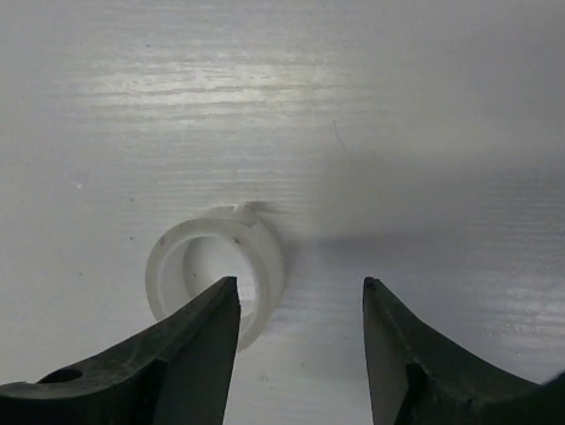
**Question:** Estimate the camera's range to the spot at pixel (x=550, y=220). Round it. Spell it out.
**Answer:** Sixteen centimetres

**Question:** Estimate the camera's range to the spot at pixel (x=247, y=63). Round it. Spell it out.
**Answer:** Seventeen centimetres

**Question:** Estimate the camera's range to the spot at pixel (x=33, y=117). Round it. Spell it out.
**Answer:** Nineteen centimetres

